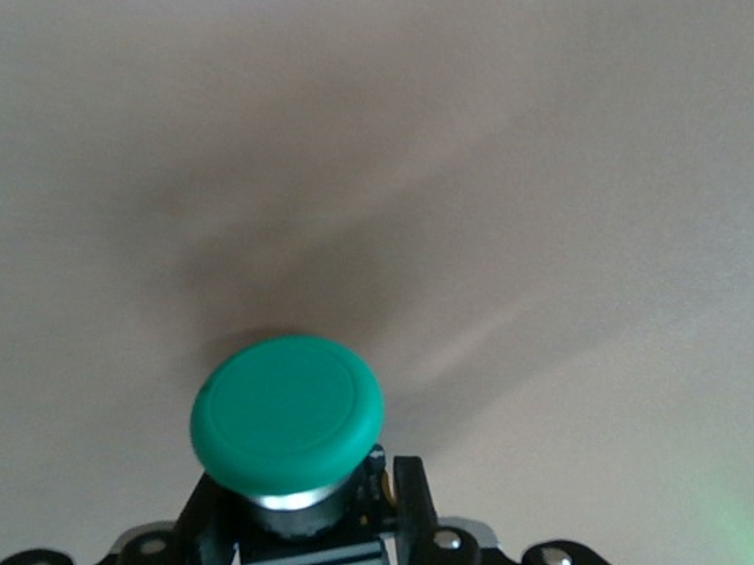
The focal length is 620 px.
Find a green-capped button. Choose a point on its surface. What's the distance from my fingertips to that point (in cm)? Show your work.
Where the fingertips would meet: at (316, 491), depth ≈ 16.4 cm
Green-capped button: at (287, 412), depth ≈ 12.5 cm
Forward = object depth - fingertip depth = 12.5 - 16.4 = -3.9 cm
Right of the fingertips ≈ -0.3 cm
Down from the fingertips ≈ -3.1 cm
Total distance = sqrt(forward^2 + right^2 + down^2) = sqrt((-3.9)^2 + (-0.3)^2 + (-3.1)^2) = 5.0 cm
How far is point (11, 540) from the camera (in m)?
0.177
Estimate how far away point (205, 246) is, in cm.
13.5
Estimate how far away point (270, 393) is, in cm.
12.9
